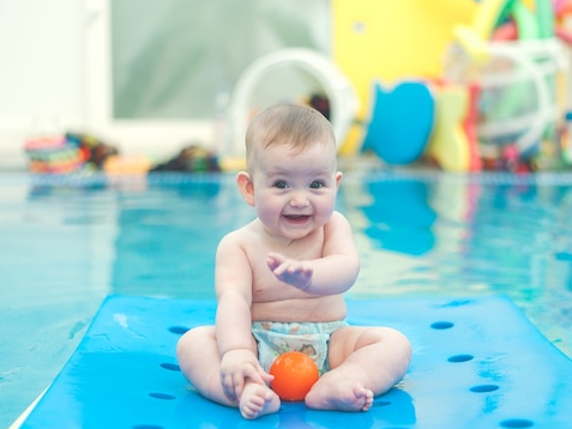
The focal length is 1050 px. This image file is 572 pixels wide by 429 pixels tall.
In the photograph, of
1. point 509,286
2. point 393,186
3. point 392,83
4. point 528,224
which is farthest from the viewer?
point 392,83

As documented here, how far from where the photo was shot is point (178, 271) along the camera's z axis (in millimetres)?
2740

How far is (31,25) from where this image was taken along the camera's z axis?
6091 mm

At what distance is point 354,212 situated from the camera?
150 inches

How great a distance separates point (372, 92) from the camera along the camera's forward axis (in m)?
5.62

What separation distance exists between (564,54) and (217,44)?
1.98 m

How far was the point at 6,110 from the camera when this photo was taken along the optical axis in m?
6.15

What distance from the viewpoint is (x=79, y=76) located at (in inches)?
242

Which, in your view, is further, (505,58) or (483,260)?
(505,58)

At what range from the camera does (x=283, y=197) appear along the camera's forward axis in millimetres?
1632

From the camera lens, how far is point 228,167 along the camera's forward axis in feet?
17.2

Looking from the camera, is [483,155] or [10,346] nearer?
[10,346]

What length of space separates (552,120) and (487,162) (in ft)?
1.24

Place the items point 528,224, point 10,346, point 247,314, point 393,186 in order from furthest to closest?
point 393,186 > point 528,224 > point 10,346 > point 247,314

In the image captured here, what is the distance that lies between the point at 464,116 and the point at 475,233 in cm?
192

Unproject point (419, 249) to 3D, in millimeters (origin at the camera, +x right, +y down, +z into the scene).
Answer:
(387, 103, 3044)

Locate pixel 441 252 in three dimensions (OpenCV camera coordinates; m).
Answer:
(0.45, 0.11, 3.01)

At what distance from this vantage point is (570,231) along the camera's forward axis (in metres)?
3.36

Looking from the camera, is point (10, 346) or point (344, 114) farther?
point (344, 114)

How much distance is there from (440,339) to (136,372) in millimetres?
563

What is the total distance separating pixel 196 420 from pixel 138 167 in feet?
12.3

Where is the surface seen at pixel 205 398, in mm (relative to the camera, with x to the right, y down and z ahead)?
(-121, 277, 1584)

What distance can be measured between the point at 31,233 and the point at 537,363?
2079 millimetres
